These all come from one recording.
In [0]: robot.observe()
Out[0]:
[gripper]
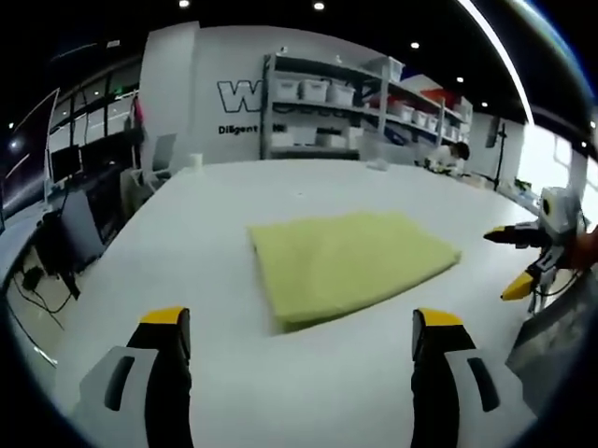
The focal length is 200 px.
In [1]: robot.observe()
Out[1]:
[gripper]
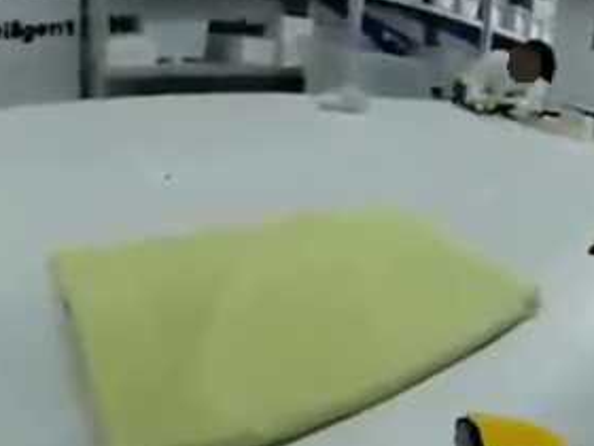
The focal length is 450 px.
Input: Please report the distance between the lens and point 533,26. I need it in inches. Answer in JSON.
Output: {"estimate_in": 158}
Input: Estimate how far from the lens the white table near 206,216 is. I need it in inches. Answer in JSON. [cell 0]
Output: {"estimate_in": 16}
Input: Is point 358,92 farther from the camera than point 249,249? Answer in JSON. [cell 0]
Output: {"estimate": true}
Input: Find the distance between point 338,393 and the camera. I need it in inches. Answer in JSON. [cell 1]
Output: {"estimate_in": 10}
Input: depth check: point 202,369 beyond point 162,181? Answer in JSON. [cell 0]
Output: {"estimate": false}
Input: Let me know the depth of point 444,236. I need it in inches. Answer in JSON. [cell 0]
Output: {"estimate_in": 15}
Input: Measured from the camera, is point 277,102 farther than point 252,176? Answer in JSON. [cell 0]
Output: {"estimate": true}
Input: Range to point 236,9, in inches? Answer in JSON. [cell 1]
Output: {"estimate_in": 108}
